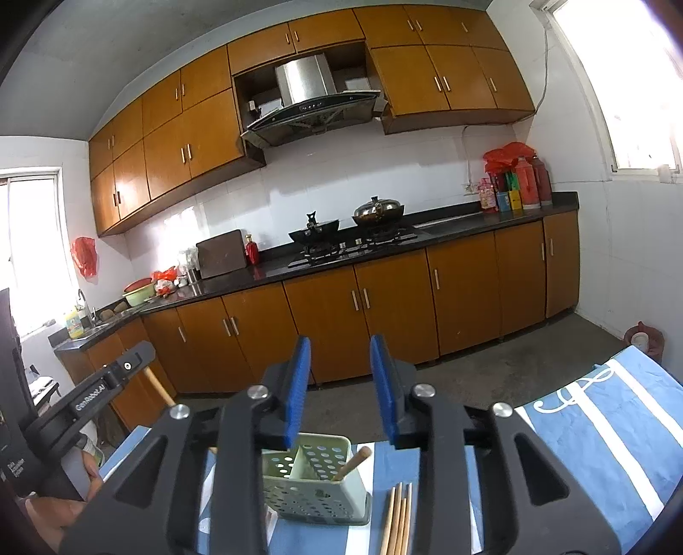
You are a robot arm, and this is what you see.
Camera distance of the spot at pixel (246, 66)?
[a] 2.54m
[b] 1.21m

[b]

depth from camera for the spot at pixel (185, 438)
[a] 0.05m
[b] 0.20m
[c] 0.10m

[a]

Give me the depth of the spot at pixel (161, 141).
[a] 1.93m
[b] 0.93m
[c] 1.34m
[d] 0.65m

[c]

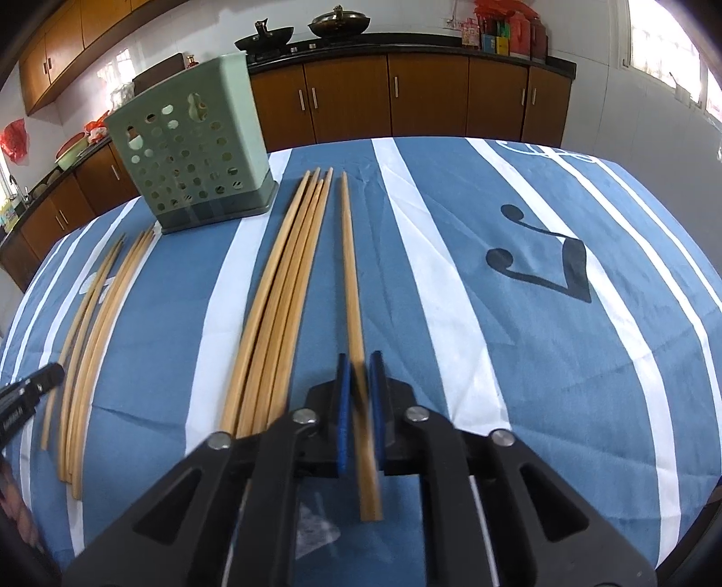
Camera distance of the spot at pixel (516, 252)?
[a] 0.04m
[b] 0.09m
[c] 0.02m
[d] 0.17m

[d]

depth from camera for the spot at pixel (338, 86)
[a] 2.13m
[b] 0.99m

[b]

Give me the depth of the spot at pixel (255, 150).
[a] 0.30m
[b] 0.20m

[b]

